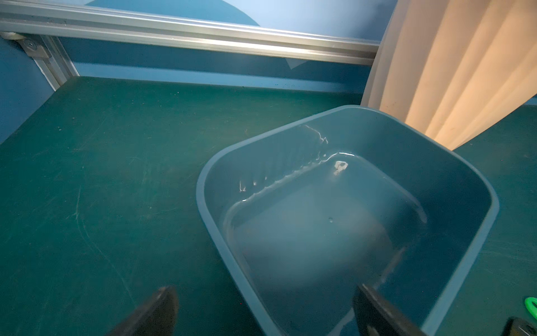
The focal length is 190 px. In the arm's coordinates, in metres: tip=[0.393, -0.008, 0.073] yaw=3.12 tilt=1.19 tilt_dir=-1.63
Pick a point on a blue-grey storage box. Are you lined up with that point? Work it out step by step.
Blue-grey storage box: at (338, 202)
Where the gripper would land, going straight down: (257, 306)
Offset right in the picture ≈ 0.087 m
Offset up in the picture ≈ 0.092 m
Picture right, in the arm's axes = (cos(yaw), sin(yaw)) = (cos(3.12), sin(3.12)) = (-1.000, 0.022)
Picture up, in the arm's axes = (-sin(yaw), cos(yaw)) = (-0.022, -1.000)
Move = offset right * picture right + offset up * picture up = 0.087 * (-1.000, 0.022) + 0.092 * (-0.022, -1.000) = (-0.089, -0.090) m
Target = tip + move = (0.393, -0.008) + (-0.089, -0.090) = (0.304, -0.098) m
Length of the move = sqrt((-0.089)^2 + (-0.090)^2) = 0.127 m
Lined up (within 0.02 m)? 0.127 >= 0.02, so no
